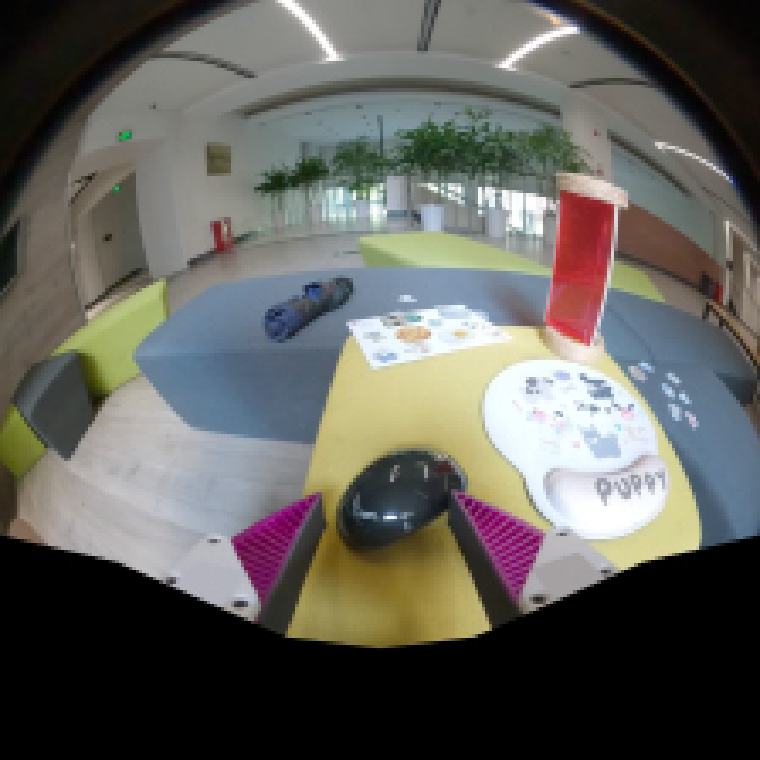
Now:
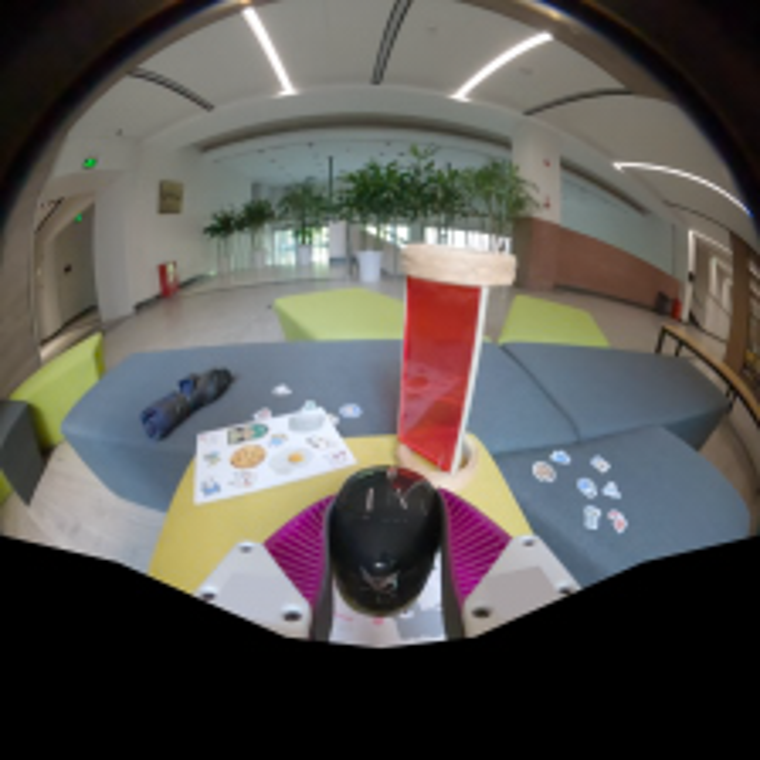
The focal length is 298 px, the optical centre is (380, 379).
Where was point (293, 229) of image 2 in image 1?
[347, 185]
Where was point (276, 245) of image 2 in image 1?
[330, 201]
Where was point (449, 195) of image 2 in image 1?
[507, 155]
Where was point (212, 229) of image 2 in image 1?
[263, 186]
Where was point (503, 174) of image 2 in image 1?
[557, 139]
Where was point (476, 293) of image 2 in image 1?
[612, 210]
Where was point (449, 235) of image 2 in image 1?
[504, 195]
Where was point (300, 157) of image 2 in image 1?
[350, 117]
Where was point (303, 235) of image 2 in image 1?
[359, 191]
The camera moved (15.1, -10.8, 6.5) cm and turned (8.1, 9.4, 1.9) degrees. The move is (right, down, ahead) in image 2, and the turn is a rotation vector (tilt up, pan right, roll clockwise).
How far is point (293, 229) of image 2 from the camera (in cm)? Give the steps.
In image 1: (347, 185)
Lens distortion: too large to triangulate
Depth: about 511.3 cm
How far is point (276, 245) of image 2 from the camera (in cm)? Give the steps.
In image 1: (330, 201)
Lens distortion: too large to triangulate
Depth: about 538.9 cm
